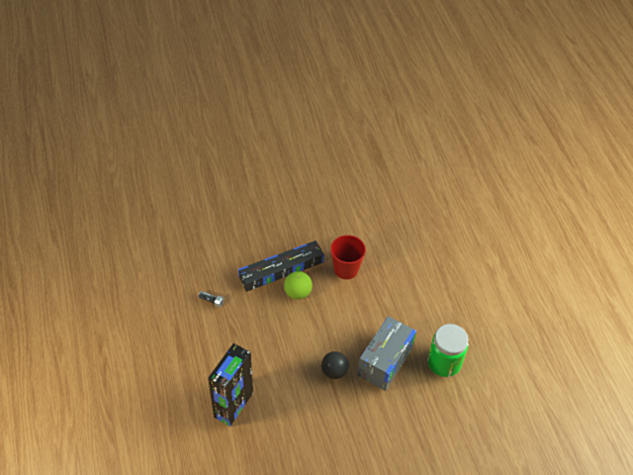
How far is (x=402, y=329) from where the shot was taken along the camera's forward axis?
183.3 centimetres

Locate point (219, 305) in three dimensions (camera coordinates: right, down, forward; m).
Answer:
(-0.209, 0.145, 1.923)

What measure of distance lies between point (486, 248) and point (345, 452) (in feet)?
1.958

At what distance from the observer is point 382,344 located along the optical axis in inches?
71.25

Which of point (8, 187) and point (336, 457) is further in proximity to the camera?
point (8, 187)

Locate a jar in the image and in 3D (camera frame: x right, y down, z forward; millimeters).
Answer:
(447,350), at (259, 223, 1772)

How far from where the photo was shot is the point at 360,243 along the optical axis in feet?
6.439

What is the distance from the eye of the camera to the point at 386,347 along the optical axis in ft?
5.925

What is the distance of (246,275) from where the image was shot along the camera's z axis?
1.950 metres

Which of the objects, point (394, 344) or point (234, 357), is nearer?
point (234, 357)

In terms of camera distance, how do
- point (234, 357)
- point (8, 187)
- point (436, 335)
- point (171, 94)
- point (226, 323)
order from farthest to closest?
point (171, 94) → point (8, 187) → point (226, 323) → point (436, 335) → point (234, 357)

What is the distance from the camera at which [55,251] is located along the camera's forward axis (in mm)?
2015

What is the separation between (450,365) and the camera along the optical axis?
1.808m

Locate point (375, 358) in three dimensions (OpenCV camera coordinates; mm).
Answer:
(117, 242, 1790)

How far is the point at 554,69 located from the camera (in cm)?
241.7

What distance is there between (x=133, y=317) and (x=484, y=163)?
3.031 feet

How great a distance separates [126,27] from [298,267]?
3.091ft

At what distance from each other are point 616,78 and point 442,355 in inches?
41.64
